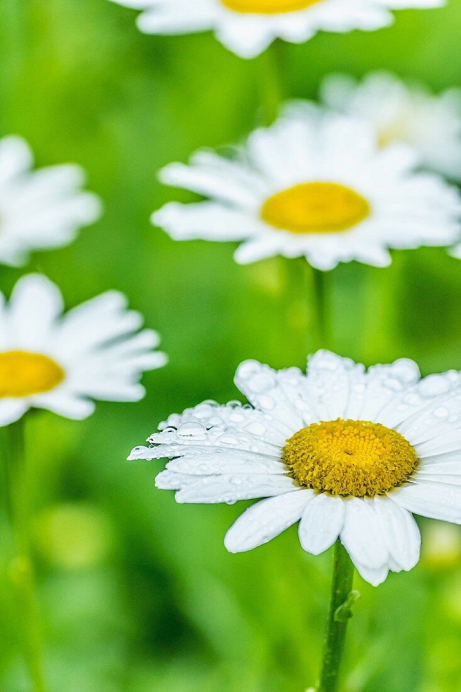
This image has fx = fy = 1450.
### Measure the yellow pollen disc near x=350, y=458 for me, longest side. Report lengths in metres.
0.021 m

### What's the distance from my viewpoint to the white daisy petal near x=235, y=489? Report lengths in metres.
0.209 m

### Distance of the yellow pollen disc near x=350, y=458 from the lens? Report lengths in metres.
0.218 m

